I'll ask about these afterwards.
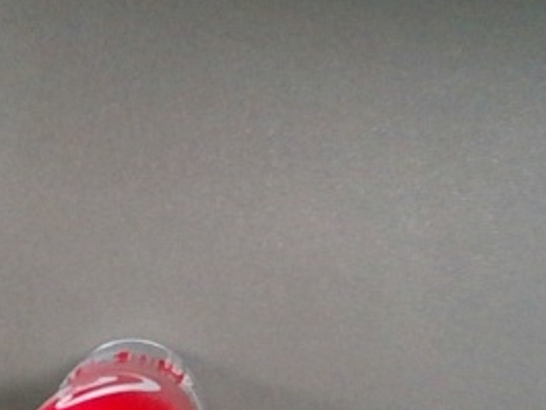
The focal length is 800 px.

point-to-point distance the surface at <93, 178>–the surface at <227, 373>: 0.084 metres.
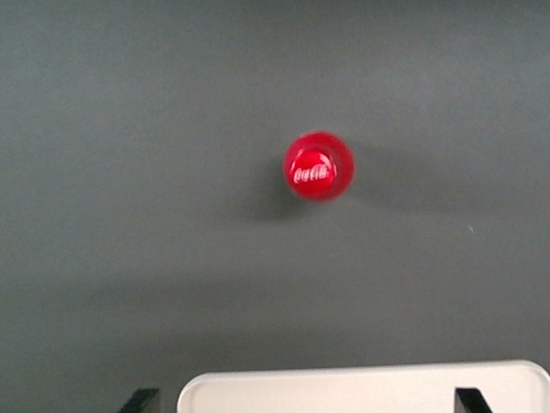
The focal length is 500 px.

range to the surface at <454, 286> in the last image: 0.462 metres.
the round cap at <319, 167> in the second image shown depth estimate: 0.300 metres.
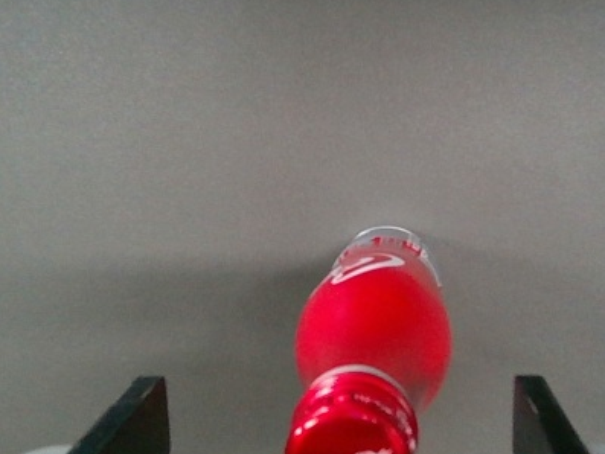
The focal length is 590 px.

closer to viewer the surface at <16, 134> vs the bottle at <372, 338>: The bottle at <372, 338>.
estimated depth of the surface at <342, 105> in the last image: 0.288 metres.
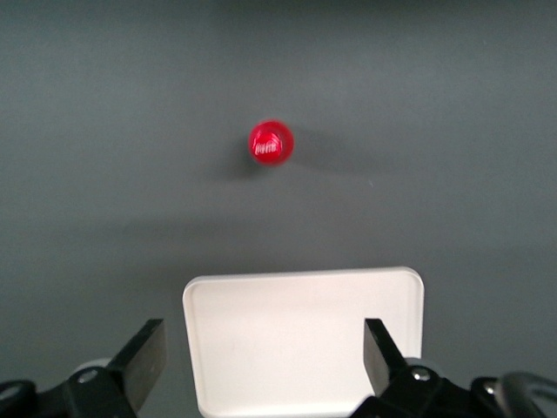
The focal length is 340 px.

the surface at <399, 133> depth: 0.477 metres.
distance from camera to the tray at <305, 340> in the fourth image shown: 0.547 metres.
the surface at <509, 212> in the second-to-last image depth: 0.280 metres.
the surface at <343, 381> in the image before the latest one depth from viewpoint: 0.132 metres.
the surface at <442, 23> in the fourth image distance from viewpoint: 0.444 metres.
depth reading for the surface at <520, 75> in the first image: 0.301 metres.
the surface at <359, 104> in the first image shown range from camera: 0.293 metres.
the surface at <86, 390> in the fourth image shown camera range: 0.091 metres.
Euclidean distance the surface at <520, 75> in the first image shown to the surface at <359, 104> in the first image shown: 0.056 metres.
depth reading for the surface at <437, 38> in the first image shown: 0.298 metres.
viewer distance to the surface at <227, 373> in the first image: 0.280 metres.
